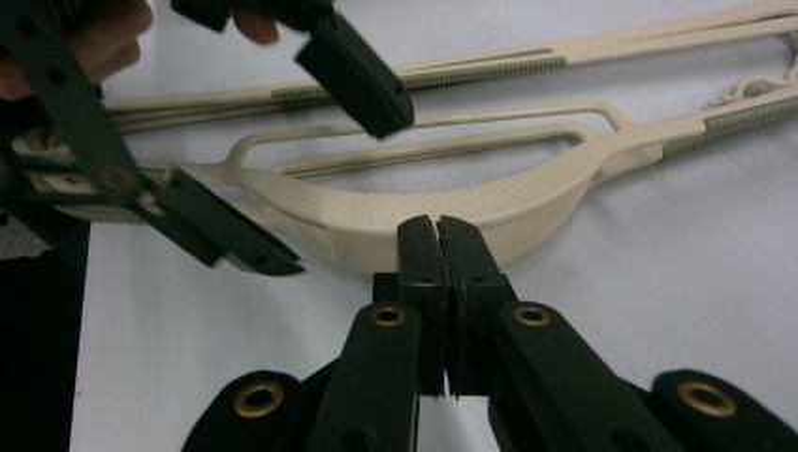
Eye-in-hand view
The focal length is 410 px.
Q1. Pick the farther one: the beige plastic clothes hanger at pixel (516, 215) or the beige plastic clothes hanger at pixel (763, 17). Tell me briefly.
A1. The beige plastic clothes hanger at pixel (763, 17), by depth.

